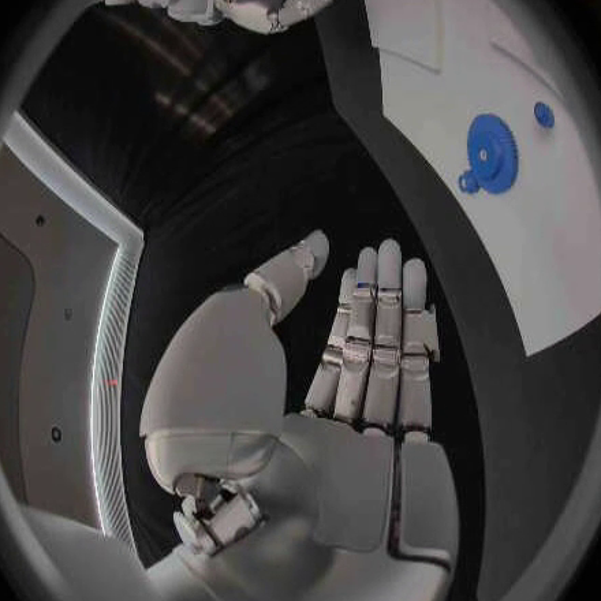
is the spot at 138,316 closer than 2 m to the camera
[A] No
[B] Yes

B

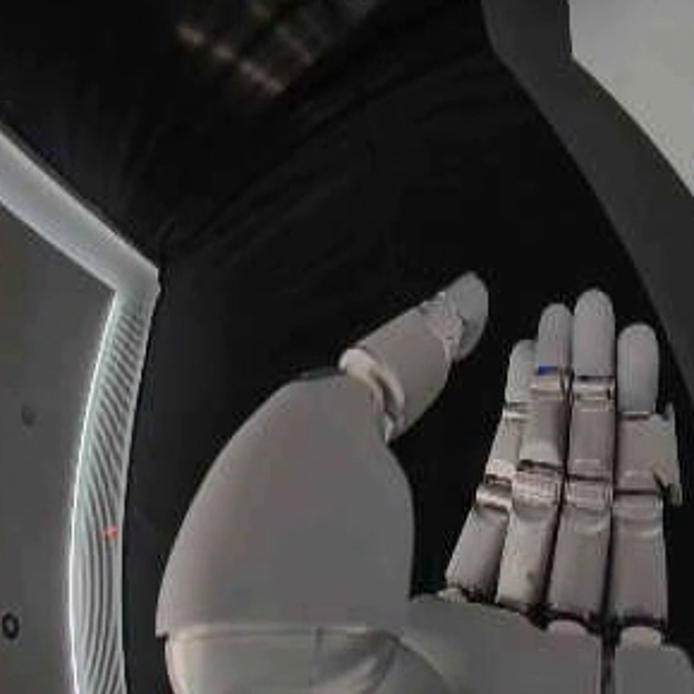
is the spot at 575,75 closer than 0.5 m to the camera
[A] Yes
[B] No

A

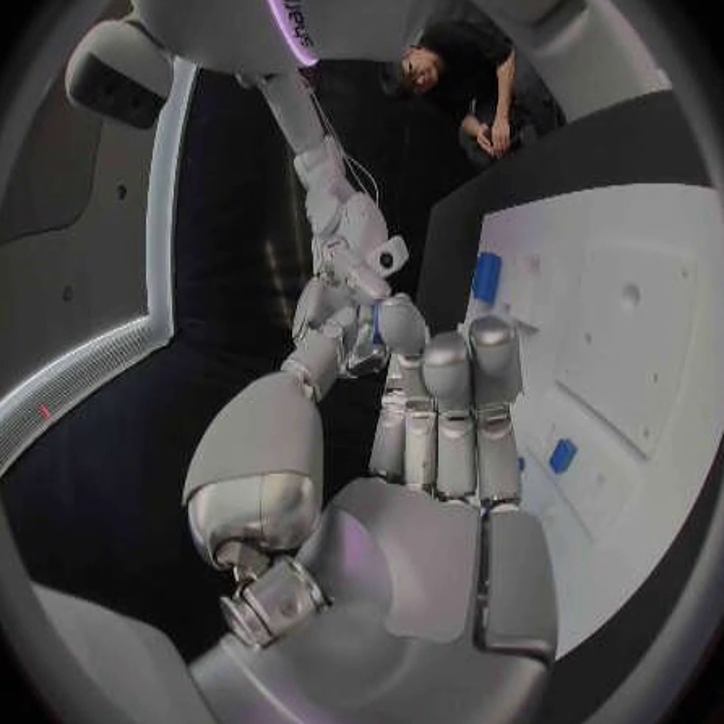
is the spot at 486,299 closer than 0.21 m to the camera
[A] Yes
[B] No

B

